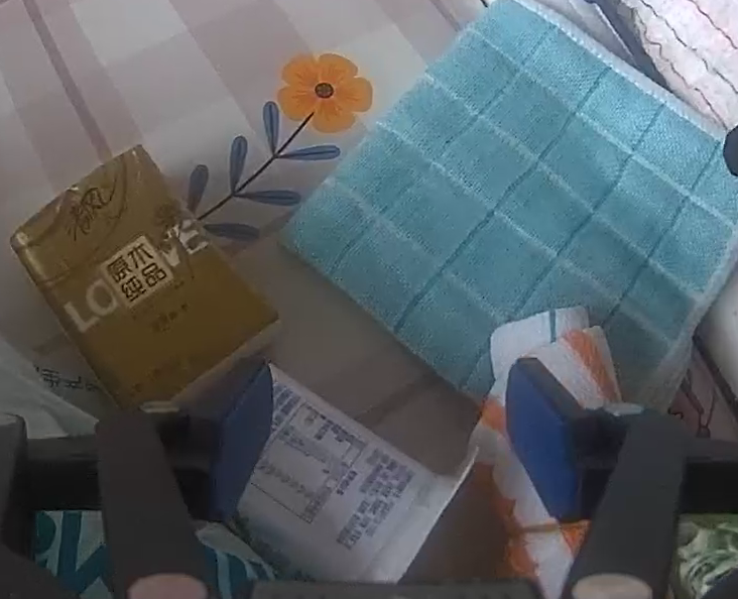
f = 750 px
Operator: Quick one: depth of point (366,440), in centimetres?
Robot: 19.2
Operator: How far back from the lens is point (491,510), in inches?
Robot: 8.1
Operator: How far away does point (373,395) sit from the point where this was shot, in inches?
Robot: 9.4
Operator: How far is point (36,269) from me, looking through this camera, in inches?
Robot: 8.2
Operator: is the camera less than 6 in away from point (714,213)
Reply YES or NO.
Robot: NO
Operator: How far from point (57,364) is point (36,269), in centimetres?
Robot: 3.1
